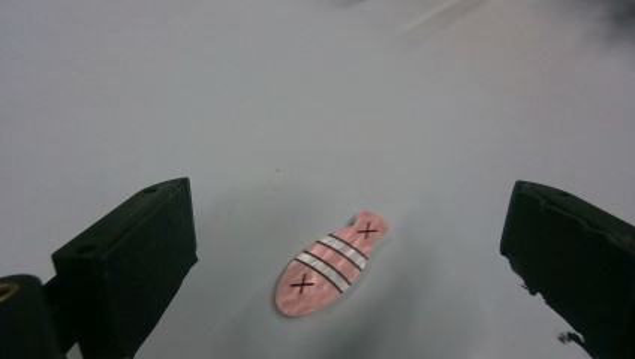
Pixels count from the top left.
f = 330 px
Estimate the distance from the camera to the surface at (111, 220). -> roughly 6.9 cm
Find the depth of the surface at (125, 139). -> roughly 16.5 cm
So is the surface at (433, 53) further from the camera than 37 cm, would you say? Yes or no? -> no
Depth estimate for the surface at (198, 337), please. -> roughly 11.8 cm
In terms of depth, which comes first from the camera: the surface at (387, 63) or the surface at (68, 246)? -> the surface at (68, 246)
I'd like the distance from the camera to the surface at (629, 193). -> roughly 19.1 cm
